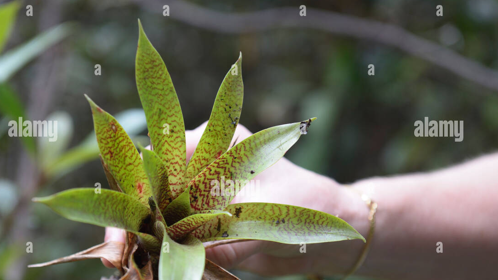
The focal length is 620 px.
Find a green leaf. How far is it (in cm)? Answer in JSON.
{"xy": [161, 112], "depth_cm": 34.0}
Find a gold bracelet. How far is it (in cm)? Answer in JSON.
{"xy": [364, 250], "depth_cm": 44.3}
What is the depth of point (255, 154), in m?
0.338
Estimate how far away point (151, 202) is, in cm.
34.0
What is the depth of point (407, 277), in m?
0.485
